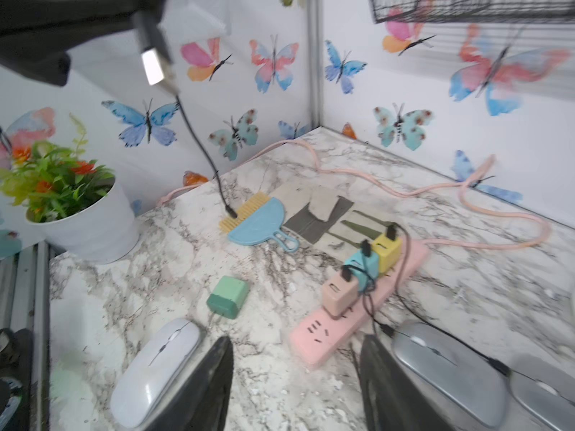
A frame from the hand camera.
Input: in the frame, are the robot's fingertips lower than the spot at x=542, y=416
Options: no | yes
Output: no
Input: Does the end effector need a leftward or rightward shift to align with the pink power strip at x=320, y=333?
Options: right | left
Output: right
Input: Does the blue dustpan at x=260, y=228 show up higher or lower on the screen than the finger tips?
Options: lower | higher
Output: higher
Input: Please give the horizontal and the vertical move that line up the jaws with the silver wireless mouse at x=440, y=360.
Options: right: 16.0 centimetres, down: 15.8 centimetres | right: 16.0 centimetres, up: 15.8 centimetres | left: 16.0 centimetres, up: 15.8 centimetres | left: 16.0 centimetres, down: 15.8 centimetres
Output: right: 16.0 centimetres, down: 15.8 centimetres
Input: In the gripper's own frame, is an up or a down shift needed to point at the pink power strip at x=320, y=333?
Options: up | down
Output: down
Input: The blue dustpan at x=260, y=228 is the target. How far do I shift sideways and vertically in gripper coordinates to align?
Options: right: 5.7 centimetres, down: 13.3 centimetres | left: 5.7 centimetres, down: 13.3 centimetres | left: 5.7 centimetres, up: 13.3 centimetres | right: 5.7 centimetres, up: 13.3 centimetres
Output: left: 5.7 centimetres, down: 13.3 centimetres
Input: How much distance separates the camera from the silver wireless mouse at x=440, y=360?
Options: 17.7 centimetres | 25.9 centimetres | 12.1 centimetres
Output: 25.9 centimetres
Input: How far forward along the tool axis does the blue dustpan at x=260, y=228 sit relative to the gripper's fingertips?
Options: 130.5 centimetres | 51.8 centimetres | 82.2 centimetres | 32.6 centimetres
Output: 32.6 centimetres
